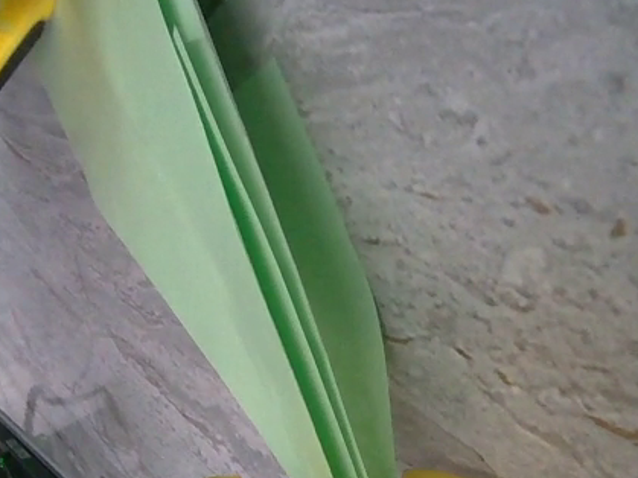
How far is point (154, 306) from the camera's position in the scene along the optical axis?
0.166 m

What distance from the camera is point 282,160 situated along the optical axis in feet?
0.332

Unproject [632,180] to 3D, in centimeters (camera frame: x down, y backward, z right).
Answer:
(-0.6, -6.3, 3.3)

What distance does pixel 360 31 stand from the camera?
0.272 ft

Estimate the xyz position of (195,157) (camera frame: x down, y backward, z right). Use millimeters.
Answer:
(-15, -108, -22)

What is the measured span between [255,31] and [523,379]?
0.068 meters

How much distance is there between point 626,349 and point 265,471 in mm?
105

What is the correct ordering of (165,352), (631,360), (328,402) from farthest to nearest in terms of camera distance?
(165,352) > (328,402) > (631,360)

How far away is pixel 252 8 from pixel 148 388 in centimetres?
13.5

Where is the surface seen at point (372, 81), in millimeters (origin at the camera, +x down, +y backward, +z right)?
(-22, -84, 7)

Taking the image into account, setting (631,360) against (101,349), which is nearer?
(631,360)

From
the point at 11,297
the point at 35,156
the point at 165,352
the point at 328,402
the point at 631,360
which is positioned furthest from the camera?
the point at 11,297

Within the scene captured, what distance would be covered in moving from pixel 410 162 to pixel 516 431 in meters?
0.042

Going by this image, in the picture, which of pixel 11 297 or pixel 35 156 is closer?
pixel 35 156

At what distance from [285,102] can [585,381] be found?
6.1cm

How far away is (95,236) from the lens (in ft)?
0.595

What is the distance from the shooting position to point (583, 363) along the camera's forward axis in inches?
2.89

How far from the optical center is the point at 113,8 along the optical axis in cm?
11.4

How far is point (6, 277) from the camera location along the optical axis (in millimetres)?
285

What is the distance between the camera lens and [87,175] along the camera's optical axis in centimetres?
16.4

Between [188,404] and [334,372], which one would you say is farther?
[188,404]

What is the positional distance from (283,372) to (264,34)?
5.6 cm

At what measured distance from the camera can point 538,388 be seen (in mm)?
80
